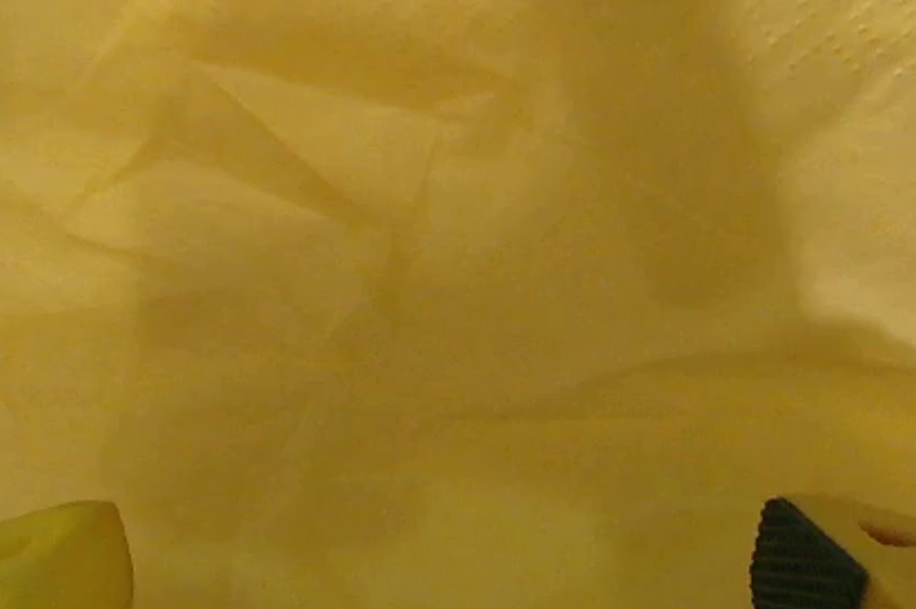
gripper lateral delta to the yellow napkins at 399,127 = Left 0.5 centimeters.
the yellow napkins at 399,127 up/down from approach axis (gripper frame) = Up 3.6 centimeters.
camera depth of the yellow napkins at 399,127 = 10.6 centimeters.
